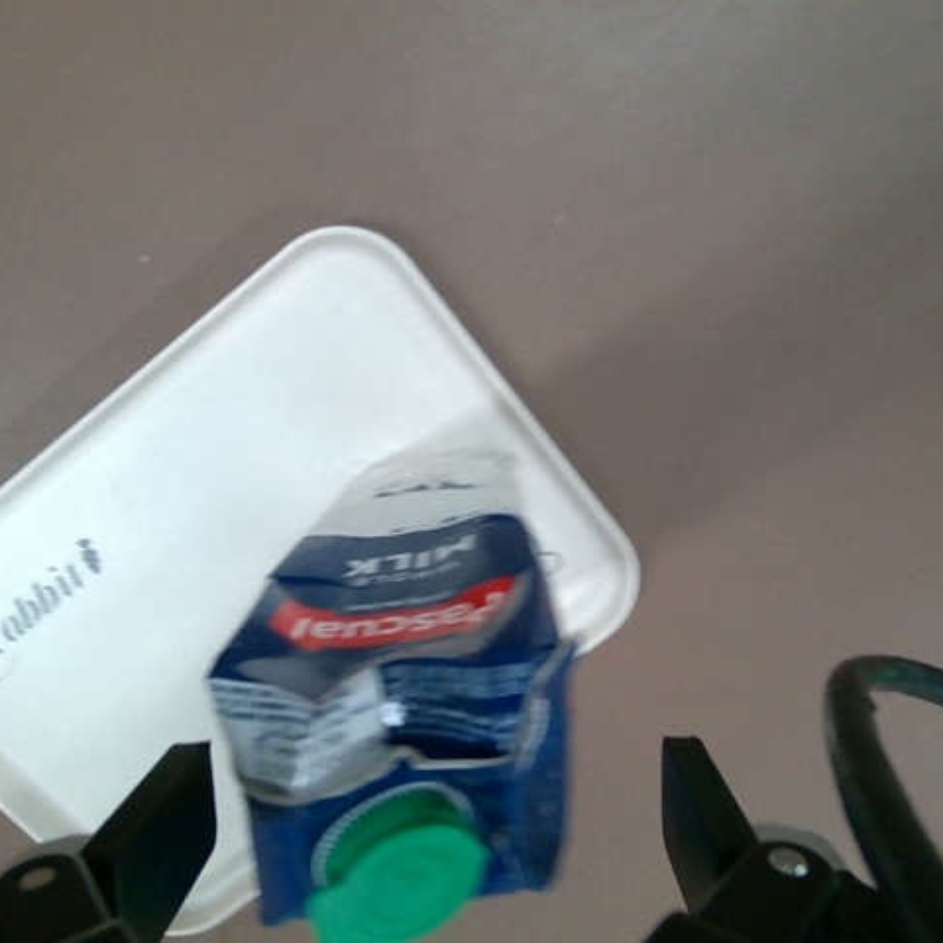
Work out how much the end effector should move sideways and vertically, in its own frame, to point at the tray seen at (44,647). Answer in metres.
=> 0.184 metres left, 0.036 metres down.
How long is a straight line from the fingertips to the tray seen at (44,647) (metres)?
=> Roughly 0.252 metres.
